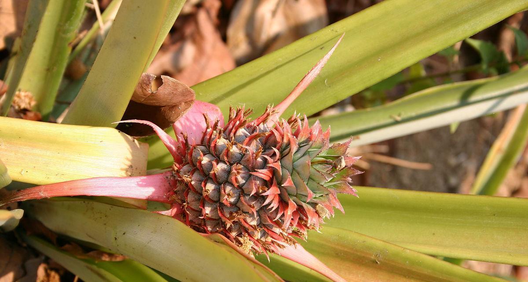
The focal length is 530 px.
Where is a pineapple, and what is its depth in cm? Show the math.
Position in the image: (261, 179)
Edge pixels: (171, 192), (358, 172)
Apparent span = √((358 - 171)² + (192 - 172)²) = 188 px
True span ≈ 12.5 cm
Distance = focal length × true span / apparent span = 530 × 12.5 / 188 = 35.2 cm
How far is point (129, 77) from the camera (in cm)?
35.1
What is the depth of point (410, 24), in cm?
43.3
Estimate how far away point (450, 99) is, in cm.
54.4
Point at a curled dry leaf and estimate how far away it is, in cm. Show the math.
Position in the image: (156, 105)
Edge pixels: (117, 128), (188, 86)
Apparent span = √((188 - 117)² + (128 - 86)²) = 82 px
True span ≈ 5.9 cm
Distance = focal length × true span / apparent span = 530 × 5.9 / 82 = 38.1 cm
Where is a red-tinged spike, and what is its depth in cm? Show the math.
Position in the image: (302, 84)
Edge pixels: (267, 124), (343, 33)
Apparent span = √((343 - 267)² + (124 - 33)²) = 119 px
True span ≈ 8.4 cm
Distance = focal length × true span / apparent span = 530 × 8.4 / 119 = 37.4 cm
